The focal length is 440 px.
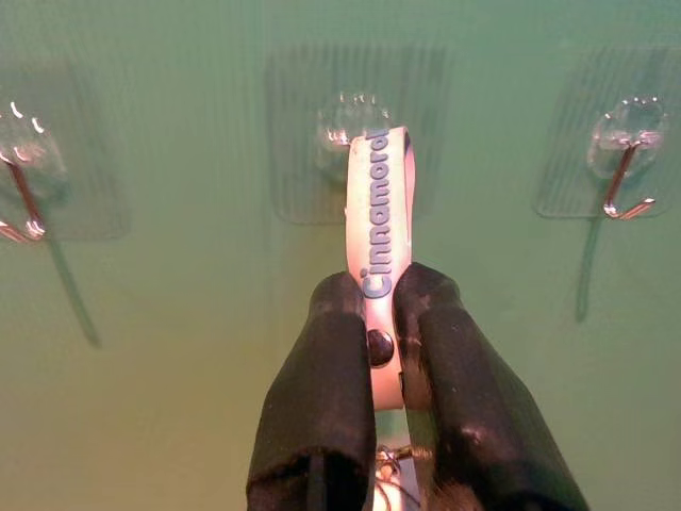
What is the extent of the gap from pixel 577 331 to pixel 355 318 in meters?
0.123

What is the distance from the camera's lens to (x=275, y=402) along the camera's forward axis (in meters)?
0.064

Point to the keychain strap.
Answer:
(379, 225)

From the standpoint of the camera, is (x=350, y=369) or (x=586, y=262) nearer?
(x=350, y=369)

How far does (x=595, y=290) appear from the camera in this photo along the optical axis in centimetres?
15.3

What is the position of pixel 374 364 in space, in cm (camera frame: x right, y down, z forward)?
(0.6, 2.2, 8.6)

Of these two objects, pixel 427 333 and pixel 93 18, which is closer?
pixel 427 333

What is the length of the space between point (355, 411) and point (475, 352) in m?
0.020

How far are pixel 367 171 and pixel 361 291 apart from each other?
0.030 metres

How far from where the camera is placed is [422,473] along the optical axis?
0.069 meters

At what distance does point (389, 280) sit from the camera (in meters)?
0.091

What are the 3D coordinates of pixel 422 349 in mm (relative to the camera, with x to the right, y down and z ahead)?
(13, 16, 71)

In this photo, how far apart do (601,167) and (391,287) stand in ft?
0.284

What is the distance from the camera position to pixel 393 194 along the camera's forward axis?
0.323 feet

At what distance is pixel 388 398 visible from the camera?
0.275 ft

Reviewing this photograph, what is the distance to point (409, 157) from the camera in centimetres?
10.6

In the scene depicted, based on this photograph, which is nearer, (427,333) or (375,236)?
(427,333)

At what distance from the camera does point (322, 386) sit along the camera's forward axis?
0.063 m
